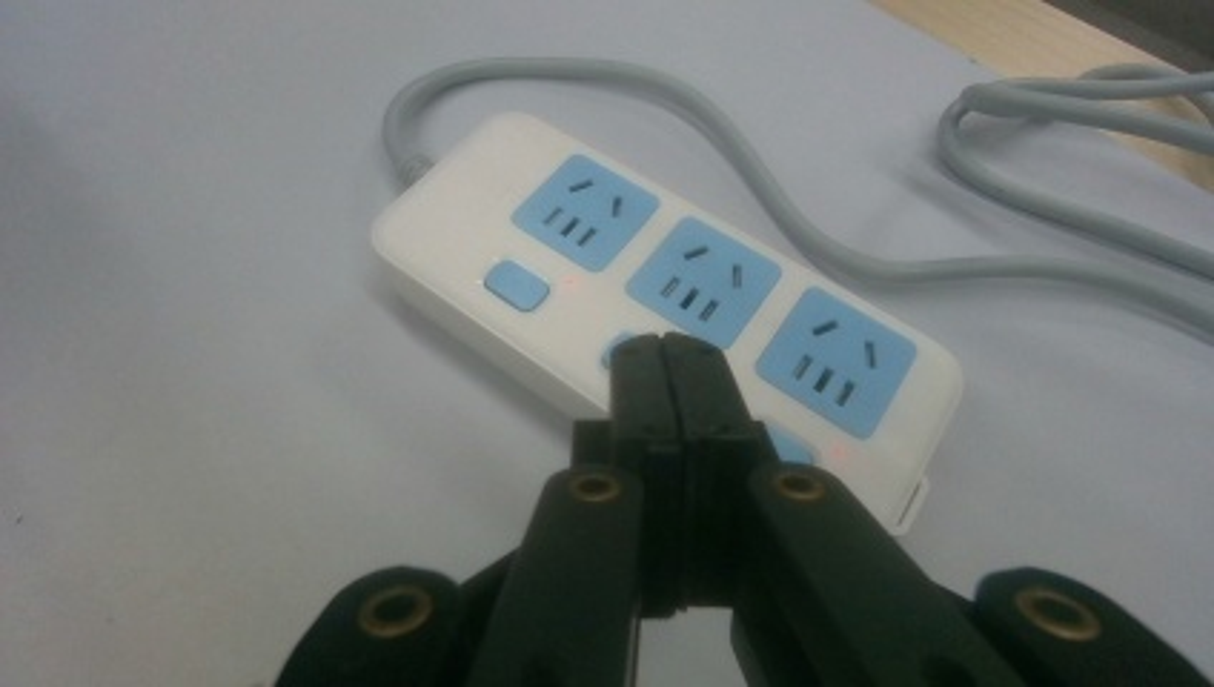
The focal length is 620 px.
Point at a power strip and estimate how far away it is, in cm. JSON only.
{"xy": [551, 253], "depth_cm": 18.3}
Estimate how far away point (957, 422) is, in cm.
19.2
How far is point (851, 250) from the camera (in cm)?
20.9
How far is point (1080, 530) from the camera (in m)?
0.178
